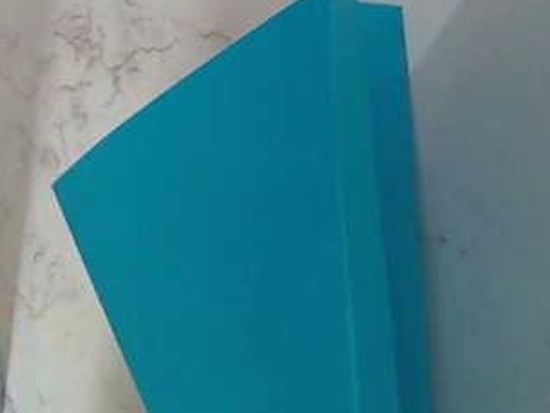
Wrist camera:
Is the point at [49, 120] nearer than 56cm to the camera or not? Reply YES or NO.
YES

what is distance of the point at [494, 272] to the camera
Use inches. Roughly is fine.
The depth is 5in.

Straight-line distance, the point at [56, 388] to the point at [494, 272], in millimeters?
Best guess: 228mm.

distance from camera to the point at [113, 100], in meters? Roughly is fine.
Maybe 0.25m.

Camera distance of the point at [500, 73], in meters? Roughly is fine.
It's about 0.12m away.

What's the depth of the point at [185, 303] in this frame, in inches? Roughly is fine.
About 6in from the camera.

